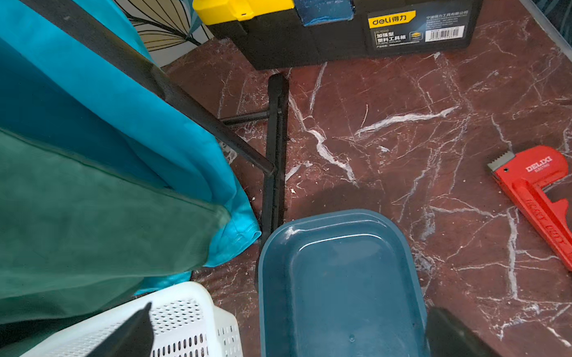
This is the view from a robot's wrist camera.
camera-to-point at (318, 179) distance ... 0.396 meters.
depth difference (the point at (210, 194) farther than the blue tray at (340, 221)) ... 0.085 meters.
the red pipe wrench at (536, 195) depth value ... 0.279 meters.
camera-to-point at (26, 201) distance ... 0.196 meters.
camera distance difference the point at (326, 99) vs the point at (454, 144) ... 0.089 meters.
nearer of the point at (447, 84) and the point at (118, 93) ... The point at (118, 93).
